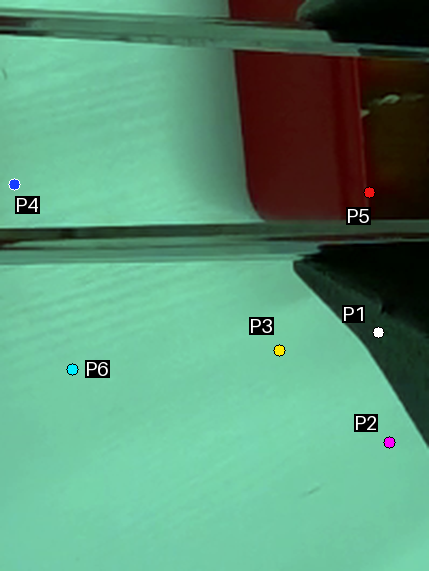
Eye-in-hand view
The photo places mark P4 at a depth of 0.252 m.
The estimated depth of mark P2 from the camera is 0.368 m.
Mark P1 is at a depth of 0.106 m.
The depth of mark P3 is 0.324 m.
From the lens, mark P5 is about 0.266 m away.
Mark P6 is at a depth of 0.280 m.
